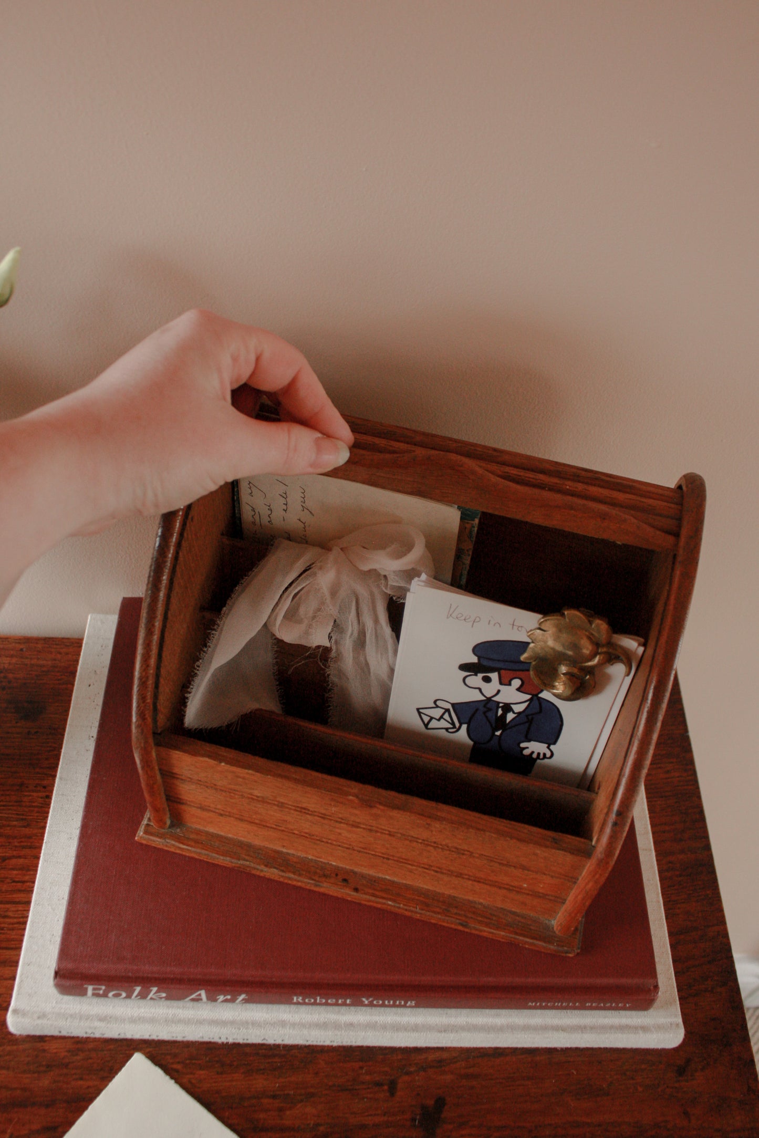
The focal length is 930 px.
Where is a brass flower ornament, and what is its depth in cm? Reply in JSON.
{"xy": [571, 652], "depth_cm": 36.0}
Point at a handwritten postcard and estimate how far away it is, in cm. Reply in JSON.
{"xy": [491, 690], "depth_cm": 38.8}
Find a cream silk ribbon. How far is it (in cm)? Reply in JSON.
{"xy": [312, 619], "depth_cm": 39.7}
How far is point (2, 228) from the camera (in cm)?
37.2
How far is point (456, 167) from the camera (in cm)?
34.7
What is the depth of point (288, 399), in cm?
37.0
